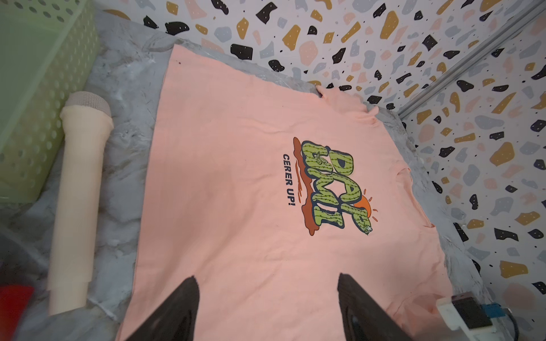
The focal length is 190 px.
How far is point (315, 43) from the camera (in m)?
0.50
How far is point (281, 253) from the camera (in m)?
0.30
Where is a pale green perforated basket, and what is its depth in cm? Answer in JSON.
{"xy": [48, 31], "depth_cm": 29.3}
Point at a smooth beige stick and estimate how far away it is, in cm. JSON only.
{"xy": [88, 124], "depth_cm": 22.6}
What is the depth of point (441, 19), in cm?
49.1
